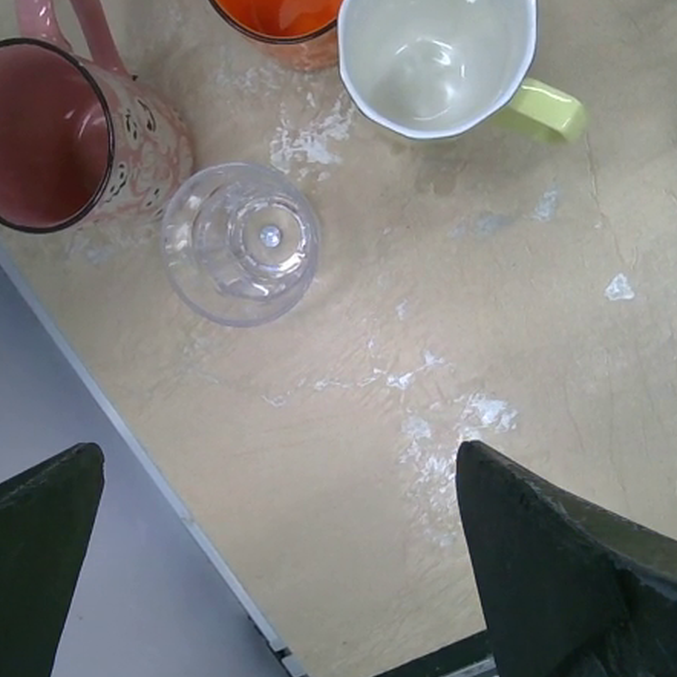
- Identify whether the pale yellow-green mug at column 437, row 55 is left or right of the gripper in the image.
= right
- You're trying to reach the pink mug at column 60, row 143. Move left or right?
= left
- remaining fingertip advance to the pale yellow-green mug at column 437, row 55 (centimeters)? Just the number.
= 28.0
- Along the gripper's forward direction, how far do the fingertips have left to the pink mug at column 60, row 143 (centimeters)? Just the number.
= 26.3
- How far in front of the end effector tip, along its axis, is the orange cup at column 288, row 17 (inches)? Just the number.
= 12.2
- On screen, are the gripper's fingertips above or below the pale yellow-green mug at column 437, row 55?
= below
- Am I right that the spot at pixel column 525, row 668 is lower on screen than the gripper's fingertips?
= yes
